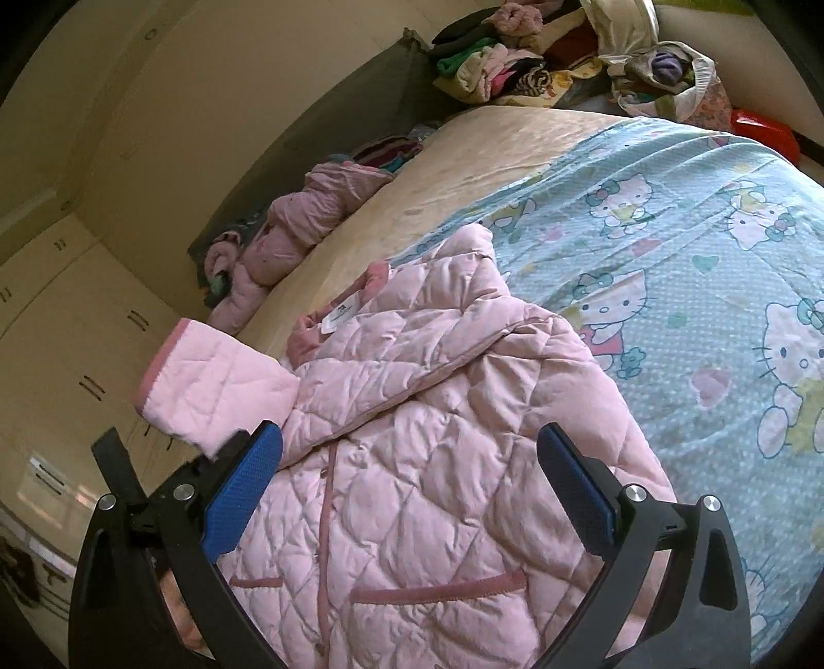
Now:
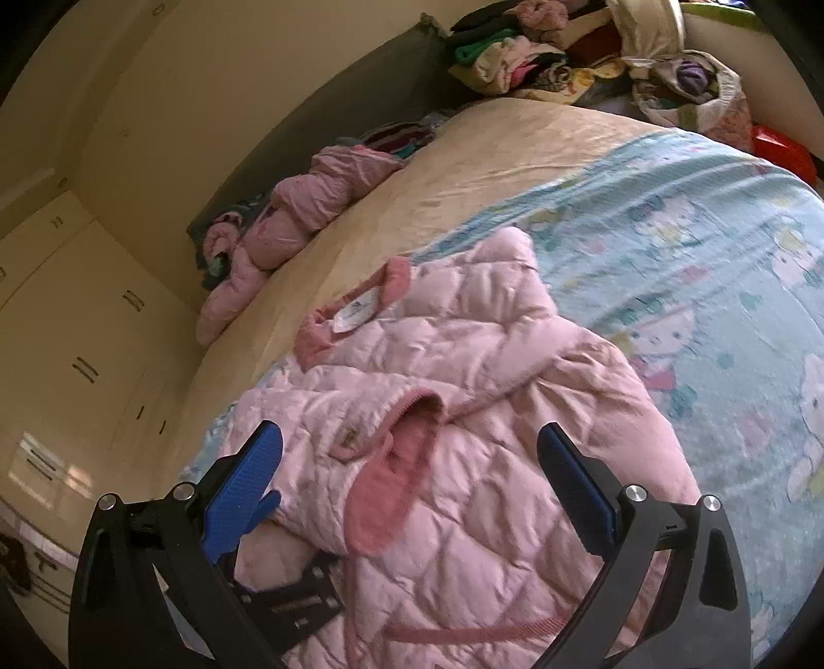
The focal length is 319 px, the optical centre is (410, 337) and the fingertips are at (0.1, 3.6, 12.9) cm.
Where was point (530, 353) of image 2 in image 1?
[479, 328]
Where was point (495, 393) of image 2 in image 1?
[447, 366]
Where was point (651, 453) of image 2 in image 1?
[591, 408]
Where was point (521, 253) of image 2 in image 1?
[478, 245]
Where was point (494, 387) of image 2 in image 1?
[446, 360]
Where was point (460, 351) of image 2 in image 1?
[423, 334]
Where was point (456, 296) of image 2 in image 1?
[422, 288]
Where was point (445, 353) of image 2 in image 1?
[410, 338]
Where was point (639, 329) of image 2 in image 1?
[589, 301]
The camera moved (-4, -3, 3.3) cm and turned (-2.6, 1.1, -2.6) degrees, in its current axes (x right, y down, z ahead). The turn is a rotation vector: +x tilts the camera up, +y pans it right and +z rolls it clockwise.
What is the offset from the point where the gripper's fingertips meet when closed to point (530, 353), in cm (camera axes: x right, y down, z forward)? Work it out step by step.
Match in image 1: (479, 328)
Lens distortion: too large to triangulate
Depth by eye ~ 24.5 cm
Right of the camera ~ 9.7 cm
Down from the camera ~ 1.3 cm
From the fingertips = (right, down, depth) - fingertips = (9.7, 1.3, 24.5) - (0.1, 3.6, 12.9) = (9.6, -2.3, 11.6) cm
Between the fingers? no
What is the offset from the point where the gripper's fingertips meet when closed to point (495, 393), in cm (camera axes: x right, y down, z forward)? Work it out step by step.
Match in image 1: (447, 366)
Lens distortion: small
Corrected for the turn = (447, 366) rotated by (2.6, -1.1, 2.6) degrees = (440, 353)
Shift in x = 440 - 495 = -55 px
Pixels from centre = 440 - 410 = 30 px
Depth = (focal length * move right - pixels from centre * move ahead) / shift = (319 * (-4) - 30 * 3.3) / (-55) = (-1276 - 99) / (-55) = -1375 / (-55) = 25.0 cm
Right of the camera ~ 7.0 cm
Down from the camera ~ 4.6 cm
From the fingertips = (right, down, depth) - fingertips = (7.0, 4.6, 25.0) - (0.1, 3.6, 12.9) = (6.9, 1.0, 12.1) cm
Between the fingers? no
